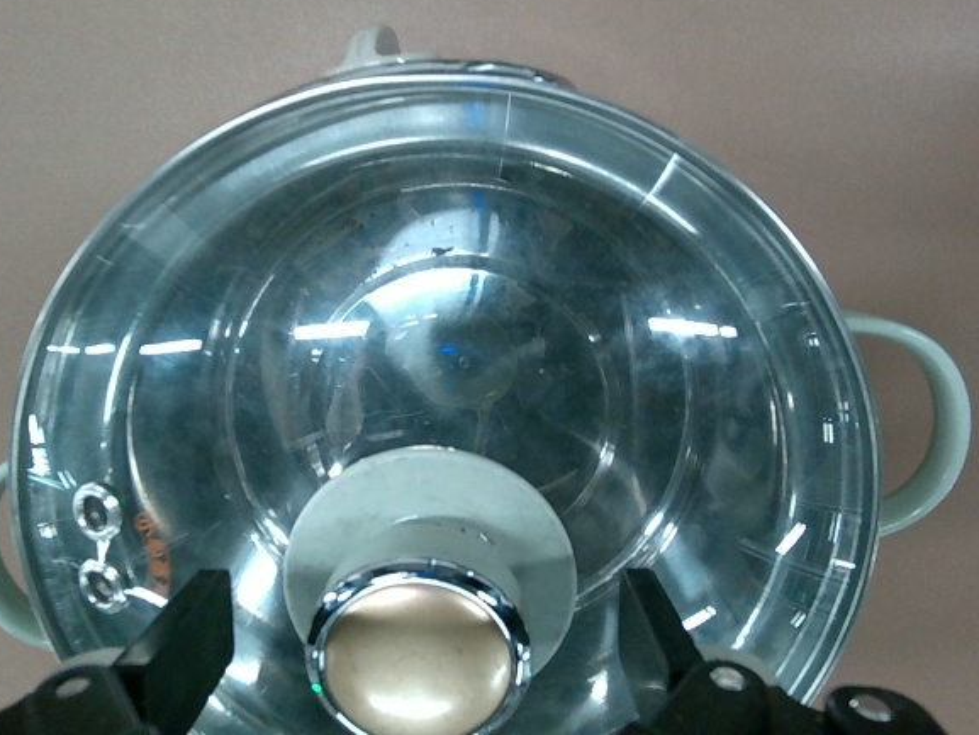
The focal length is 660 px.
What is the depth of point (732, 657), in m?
0.148
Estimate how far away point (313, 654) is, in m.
0.137
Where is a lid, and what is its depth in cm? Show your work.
Location: (457, 255)
Opposite edges: (19, 397), (867, 397)
Size in pixels = 867 - 19 = 848 px
Real size ~ 22.6 cm
Depth = focal length * real size / size in pixels = 660 * 22.6 / 848 = 17.6 cm
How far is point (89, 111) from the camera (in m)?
0.293
